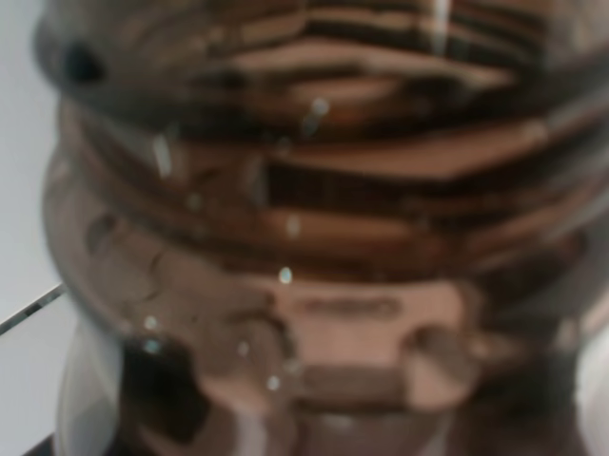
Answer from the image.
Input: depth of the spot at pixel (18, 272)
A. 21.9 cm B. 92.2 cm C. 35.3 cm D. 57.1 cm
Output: C.
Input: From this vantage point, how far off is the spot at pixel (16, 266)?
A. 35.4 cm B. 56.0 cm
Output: A.
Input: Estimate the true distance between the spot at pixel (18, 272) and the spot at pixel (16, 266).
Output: 0.4 cm.
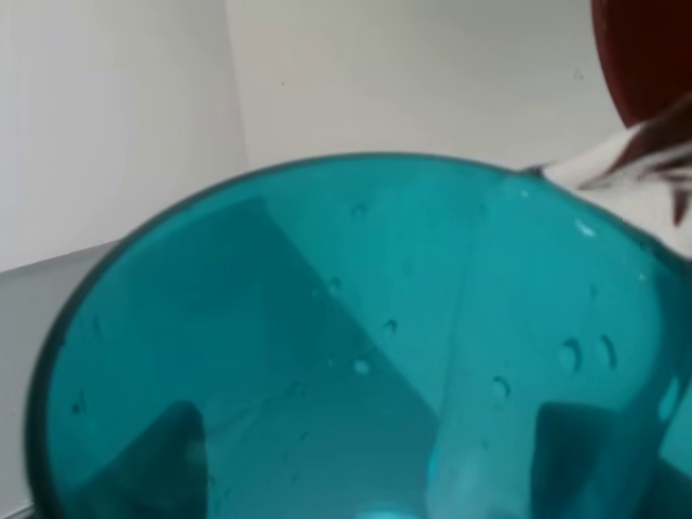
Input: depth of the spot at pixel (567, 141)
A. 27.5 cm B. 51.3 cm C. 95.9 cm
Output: A.
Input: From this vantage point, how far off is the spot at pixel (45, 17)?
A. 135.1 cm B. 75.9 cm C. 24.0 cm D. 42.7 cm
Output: D.
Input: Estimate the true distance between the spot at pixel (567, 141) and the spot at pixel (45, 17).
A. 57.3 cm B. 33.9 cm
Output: B.
